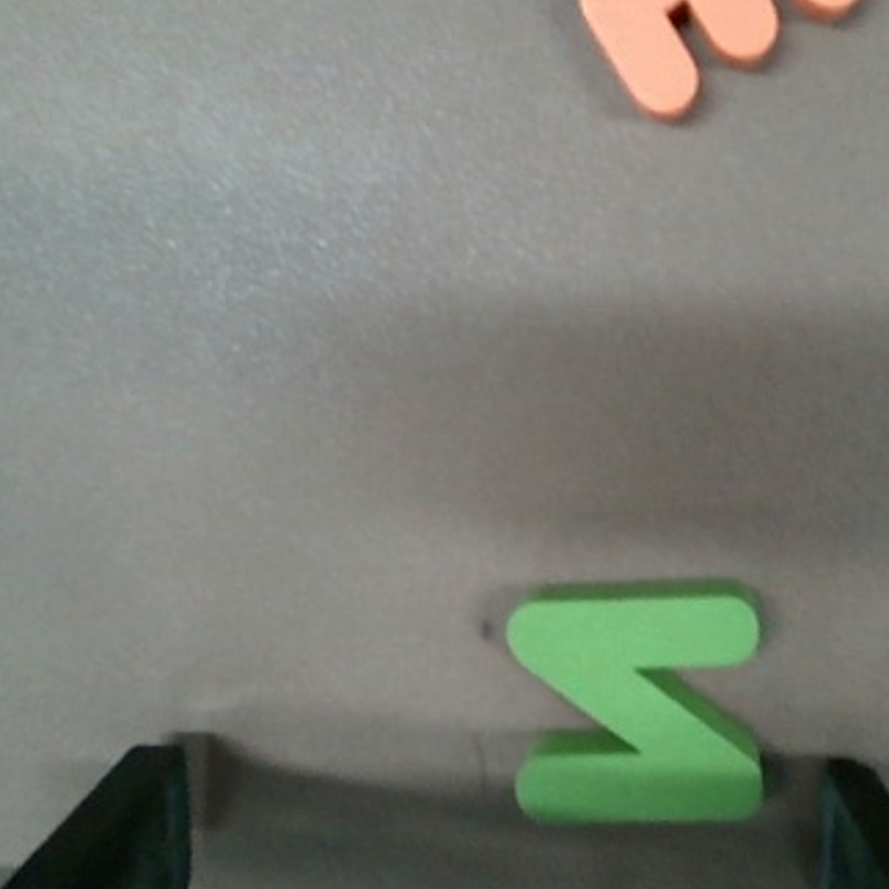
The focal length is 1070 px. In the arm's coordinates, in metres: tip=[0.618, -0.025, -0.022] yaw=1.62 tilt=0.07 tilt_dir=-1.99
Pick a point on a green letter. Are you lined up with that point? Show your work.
Green letter: pixel (667, 761)
Where the gripper would land: (503, 806)
Offset right in the image ≈ 0.025 m
Offset up in the image ≈ 0.017 m
Image right, in the arm's axes = (cos(yaw), sin(yaw)) = (cos(1.62), sin(1.62)) = (-0.049, 0.999)
Image up, in the arm's axes = (-sin(yaw), cos(yaw)) = (-0.999, -0.049)
Move = offset right · image right + offset up · image up = 0.025 · (-0.049, 0.999) + 0.017 · (-0.999, -0.049) = (-0.018, 0.024) m
Goal = tip + move = (0.618, -0.025) + (-0.018, 0.024) = (0.600, -0.001) m
Length of the move = √((-0.018)² + 0.024²) = 0.030 m
Lined up (within 0.02 m)? 0.030 ≥ 0.02, so no
